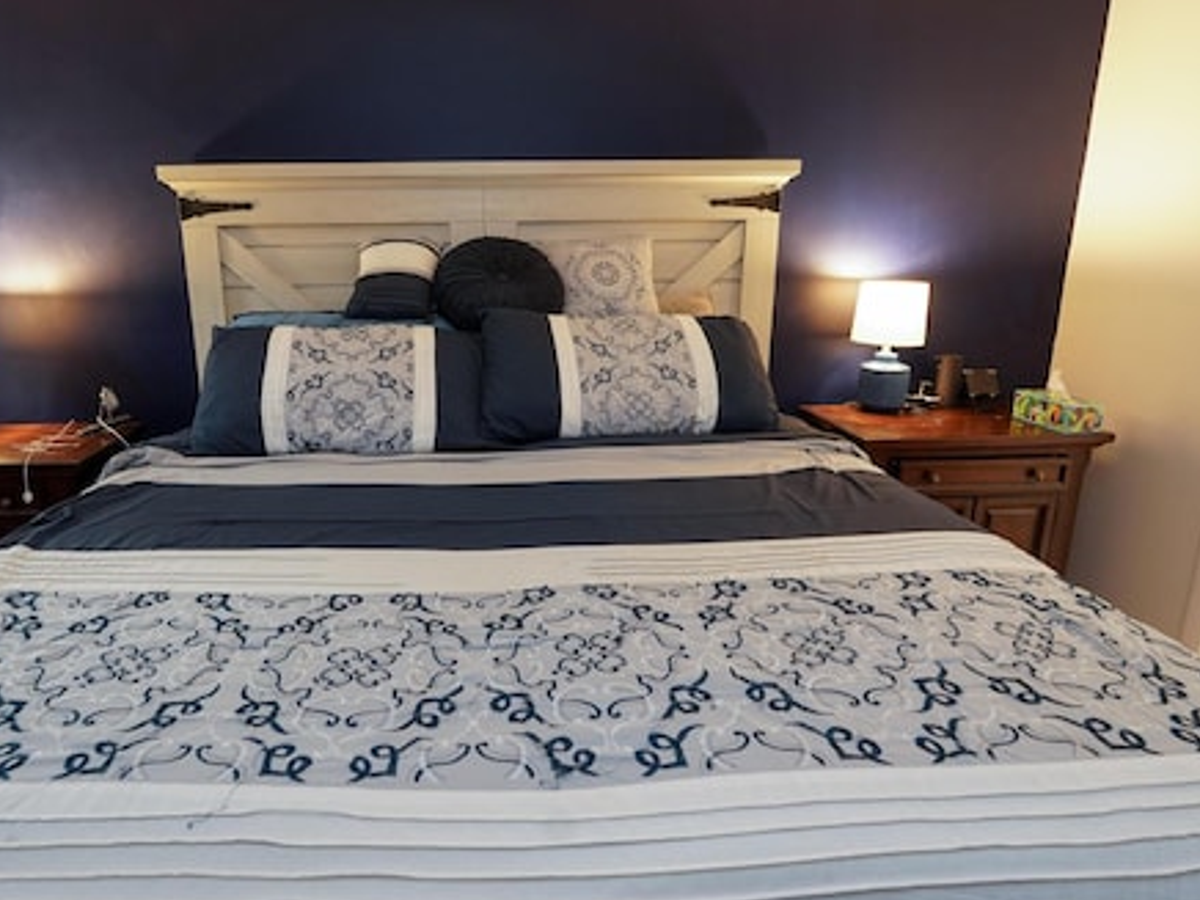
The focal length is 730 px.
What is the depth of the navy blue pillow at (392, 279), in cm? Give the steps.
Opposite edges: (344, 309), (433, 309)
True size ≈ 26.8 cm
Size in the image = 433 - 344 = 89 px
Depth = focal length × true size / size in the image = 730 × 26.8 / 89 = 219.8 cm
